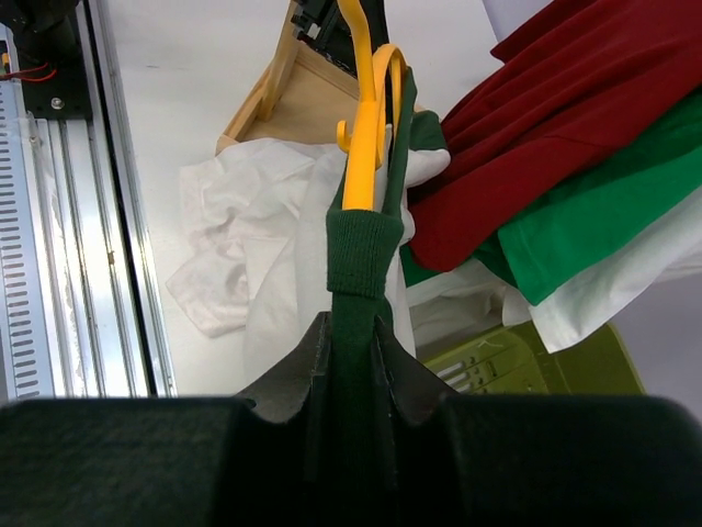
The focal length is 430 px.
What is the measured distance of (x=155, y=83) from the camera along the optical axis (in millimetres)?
588

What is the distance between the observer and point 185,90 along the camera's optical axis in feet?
1.972

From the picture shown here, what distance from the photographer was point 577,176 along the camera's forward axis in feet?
1.014

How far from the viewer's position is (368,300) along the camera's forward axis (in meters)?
0.121

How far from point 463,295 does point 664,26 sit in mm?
393

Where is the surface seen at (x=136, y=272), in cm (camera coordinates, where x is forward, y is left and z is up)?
(51.8, 26.5, -0.6)

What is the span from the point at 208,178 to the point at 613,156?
0.461 m

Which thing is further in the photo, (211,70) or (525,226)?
(211,70)

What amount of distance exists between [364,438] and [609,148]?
0.867 ft

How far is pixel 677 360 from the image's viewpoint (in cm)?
67.7

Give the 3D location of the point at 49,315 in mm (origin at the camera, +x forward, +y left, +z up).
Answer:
(472, 340, -53)

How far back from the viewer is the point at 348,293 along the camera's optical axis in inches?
4.73

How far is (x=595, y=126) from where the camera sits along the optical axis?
273 mm

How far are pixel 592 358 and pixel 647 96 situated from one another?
0.413 metres

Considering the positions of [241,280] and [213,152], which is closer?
[241,280]

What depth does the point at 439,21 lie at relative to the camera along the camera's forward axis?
0.826 metres

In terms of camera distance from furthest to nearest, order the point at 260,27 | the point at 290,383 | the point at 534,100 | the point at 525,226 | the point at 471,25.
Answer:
the point at 471,25 > the point at 260,27 > the point at 534,100 > the point at 525,226 > the point at 290,383

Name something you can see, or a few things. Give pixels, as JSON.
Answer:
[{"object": "hanger", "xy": [362, 143]}]
